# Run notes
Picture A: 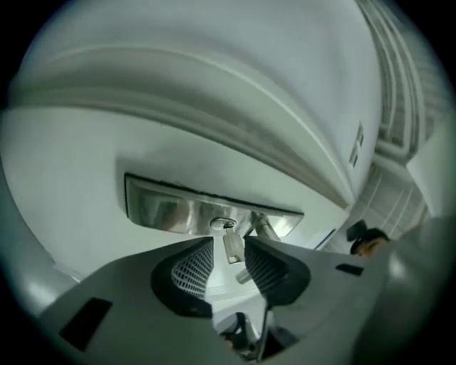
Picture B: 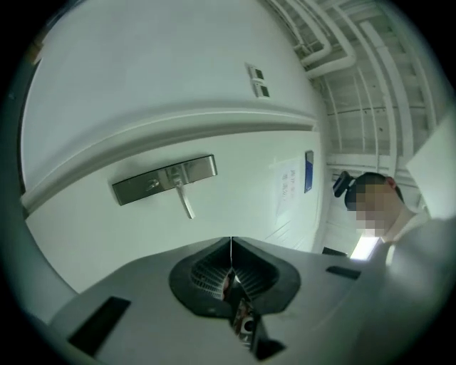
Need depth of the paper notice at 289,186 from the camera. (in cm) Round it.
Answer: 57 centimetres
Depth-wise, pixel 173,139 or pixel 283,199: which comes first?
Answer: pixel 173,139
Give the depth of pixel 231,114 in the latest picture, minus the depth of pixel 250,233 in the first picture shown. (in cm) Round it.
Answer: 21 centimetres
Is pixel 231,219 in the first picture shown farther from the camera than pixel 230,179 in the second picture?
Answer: nope
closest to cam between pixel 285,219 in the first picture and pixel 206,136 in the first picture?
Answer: pixel 206,136 in the first picture
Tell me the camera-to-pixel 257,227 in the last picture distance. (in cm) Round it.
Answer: 49 centimetres
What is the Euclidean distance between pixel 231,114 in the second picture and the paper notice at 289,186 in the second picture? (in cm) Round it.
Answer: 49 centimetres
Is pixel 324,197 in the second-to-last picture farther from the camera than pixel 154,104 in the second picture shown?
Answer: nope
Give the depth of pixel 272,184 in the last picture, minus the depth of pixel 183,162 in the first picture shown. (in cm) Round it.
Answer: 40 centimetres
